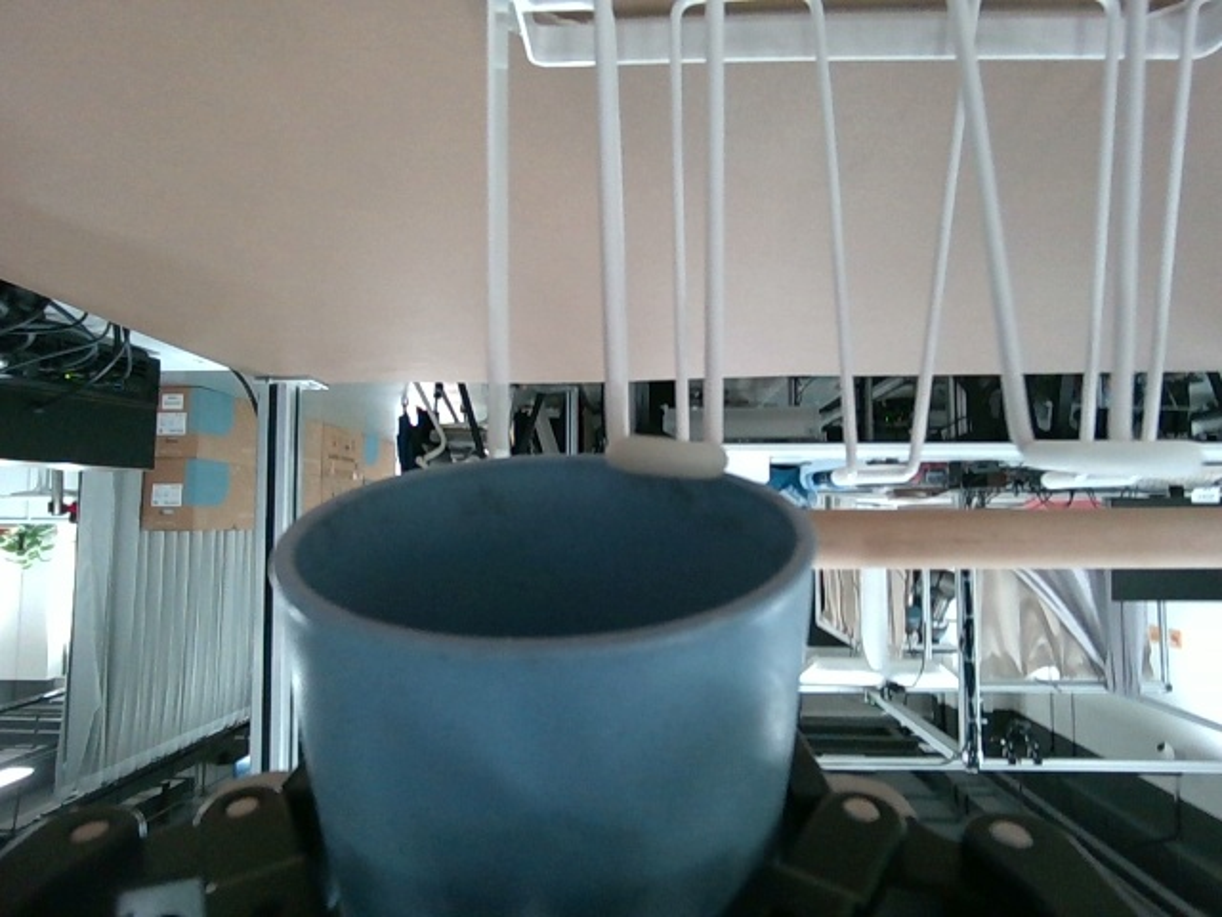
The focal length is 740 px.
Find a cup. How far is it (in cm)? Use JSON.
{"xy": [545, 648], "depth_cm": 7.9}
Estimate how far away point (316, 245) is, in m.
0.446
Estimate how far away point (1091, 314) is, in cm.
59.3
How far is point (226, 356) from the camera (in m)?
0.736
